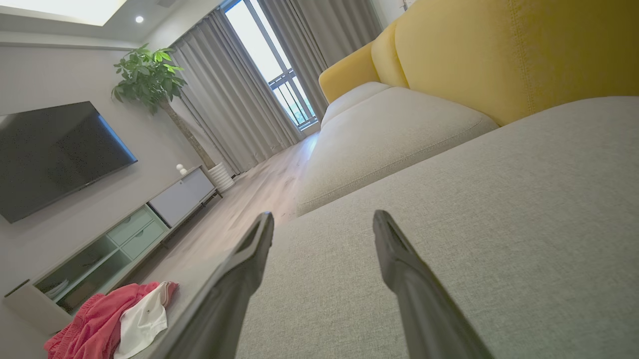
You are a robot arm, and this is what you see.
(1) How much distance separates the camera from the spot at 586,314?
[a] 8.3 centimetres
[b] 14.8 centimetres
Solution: [b] 14.8 centimetres
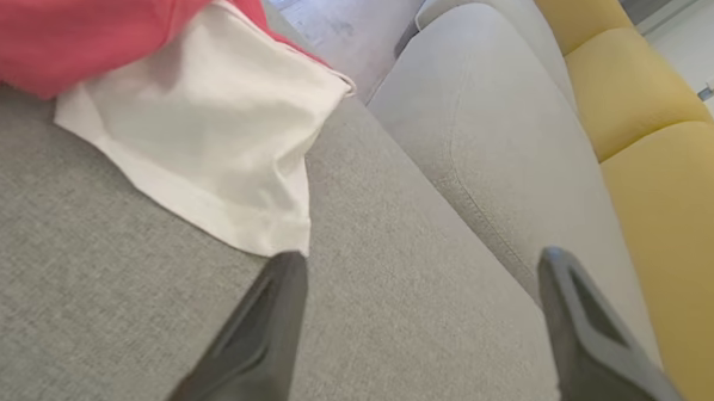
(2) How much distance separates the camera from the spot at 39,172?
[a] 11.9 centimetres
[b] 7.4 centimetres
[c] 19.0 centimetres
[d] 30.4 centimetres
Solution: [c] 19.0 centimetres
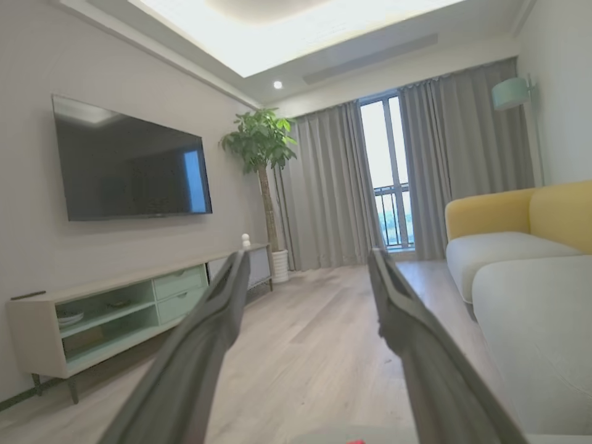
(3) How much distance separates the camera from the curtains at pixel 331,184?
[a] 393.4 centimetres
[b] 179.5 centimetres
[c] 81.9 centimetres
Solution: [a] 393.4 centimetres
